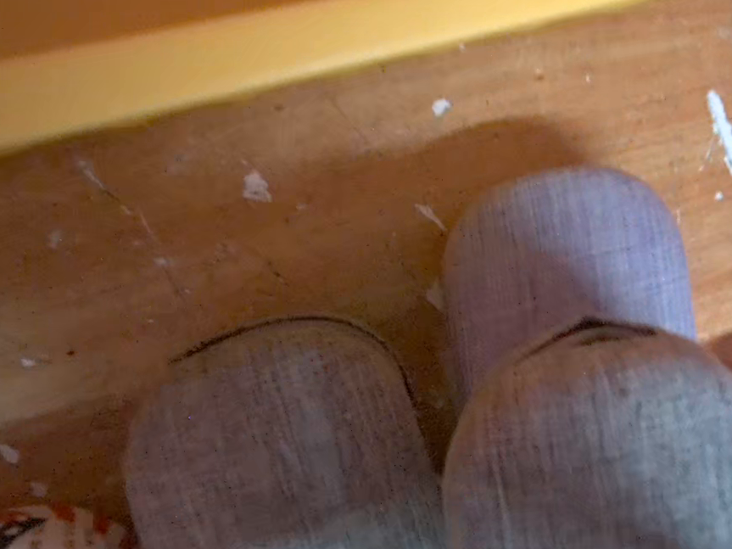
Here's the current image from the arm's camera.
The estimated depth of the spot at column 215, row 385 from the camera is 117mm.
Straight-line distance, the spot at column 444, row 383 to the spot at column 345, row 120: 68mm.
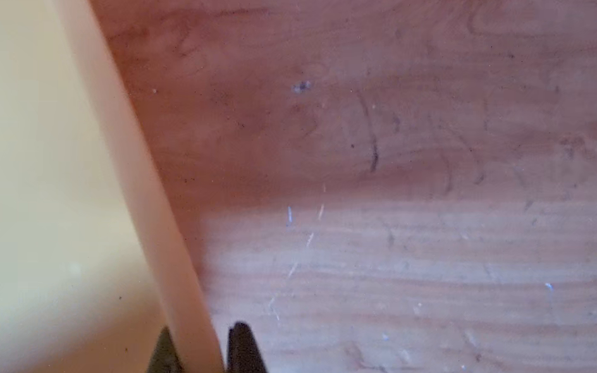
The estimated depth of the spot at column 425, row 84 from the camera is 159mm.
Straight-line distance, the spot at column 54, row 364 to the spot at column 273, row 121: 110mm.
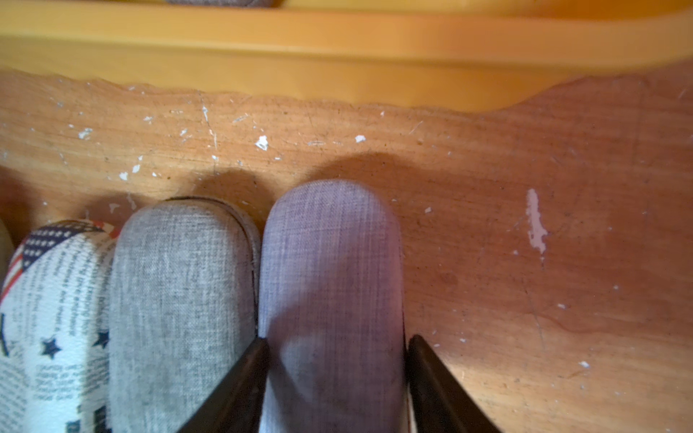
The estimated depth of the spot at column 259, row 382 from the camera is 86mm.
Straight-line distance, the spot at column 379, row 244 to the spot at column 82, row 187: 168mm.
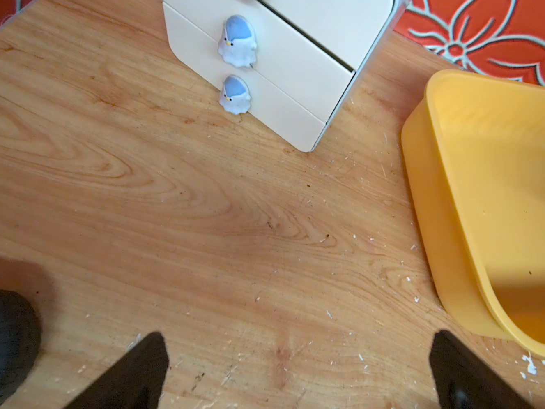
The estimated depth of the spot at column 355, row 137 from the camera is 301mm.
Straight-line distance, the spot at column 159, row 156 to the spot at column 103, row 368: 150mm.
